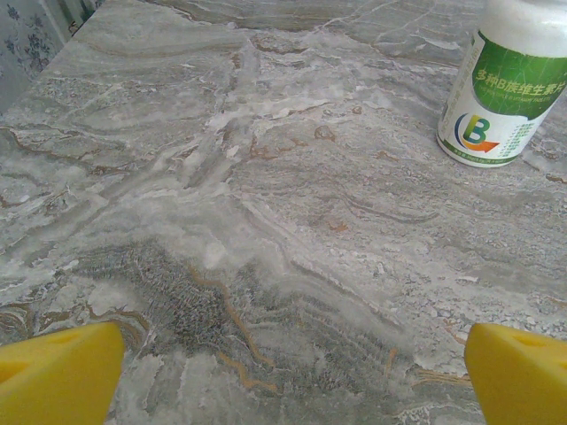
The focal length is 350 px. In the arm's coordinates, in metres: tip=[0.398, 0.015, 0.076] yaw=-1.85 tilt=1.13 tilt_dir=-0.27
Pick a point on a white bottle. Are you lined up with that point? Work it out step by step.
White bottle: at (510, 81)
Spot straight below the gripper: (295, 393)
Error right in the image ≈ 0.103 m
Error up in the image ≈ 0.120 m
Image right, in the arm's axes = (cos(yaw), sin(yaw)) = (cos(-1.85), sin(-1.85)) = (-0.276, -0.961)
Image up, in the arm's axes = (-sin(yaw), cos(yaw)) = (0.961, -0.276)
Move = error right × image right + error up × image up = 0.103 × (-0.276, -0.961) + 0.120 × (0.961, -0.276) = (0.087, -0.132) m
New position = tip + move = (0.398, 0.015) + (0.087, -0.132) = (0.485, -0.117) m
Length of the move = √(0.087² + (-0.132)²) = 0.158 m
Lined up (within 0.02 m)? 0.158 ≥ 0.02, so no
